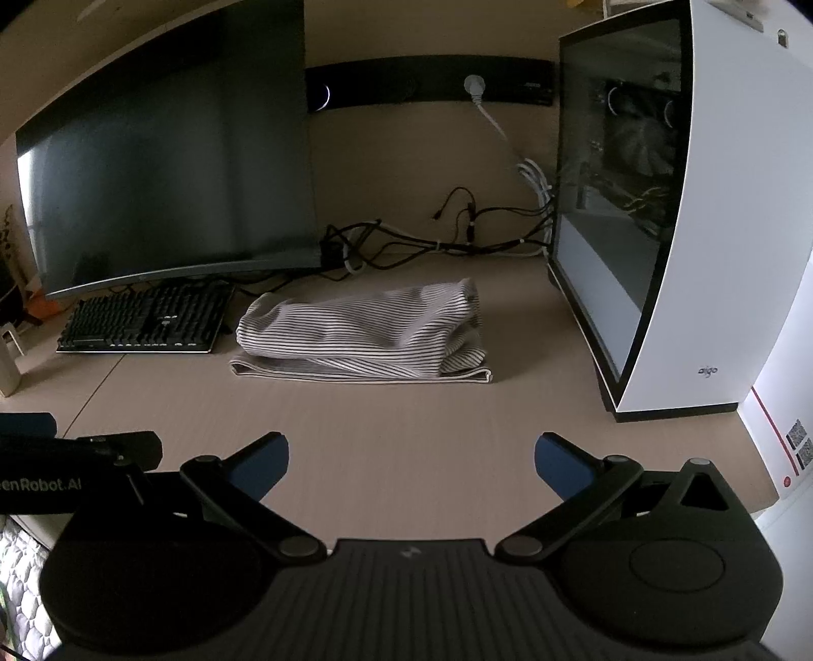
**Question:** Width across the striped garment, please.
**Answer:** ~100 millimeters.

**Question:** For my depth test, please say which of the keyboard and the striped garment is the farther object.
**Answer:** The keyboard.

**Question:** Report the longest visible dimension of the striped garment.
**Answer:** ~290 millimeters.

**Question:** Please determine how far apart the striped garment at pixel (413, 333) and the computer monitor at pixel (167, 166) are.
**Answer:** ~432 millimeters.

